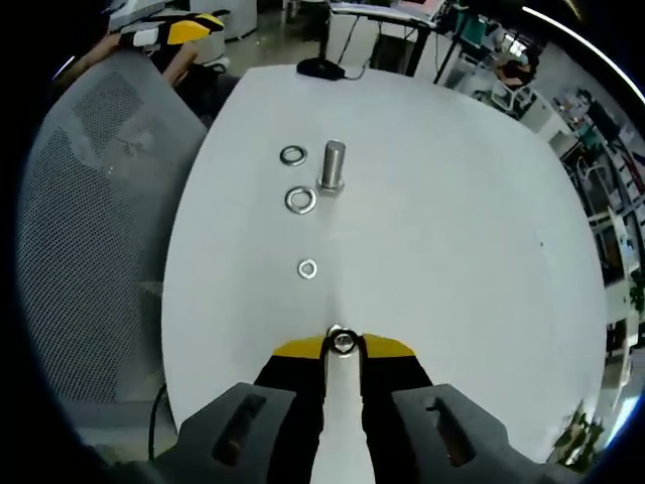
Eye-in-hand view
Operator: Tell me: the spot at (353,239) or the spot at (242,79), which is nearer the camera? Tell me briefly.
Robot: I'd say the spot at (353,239).
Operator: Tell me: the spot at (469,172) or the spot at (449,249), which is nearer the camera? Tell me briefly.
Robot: I'd say the spot at (449,249).
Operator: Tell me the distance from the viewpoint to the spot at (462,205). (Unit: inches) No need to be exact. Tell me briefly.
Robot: The spot at (462,205) sits about 10 in away.
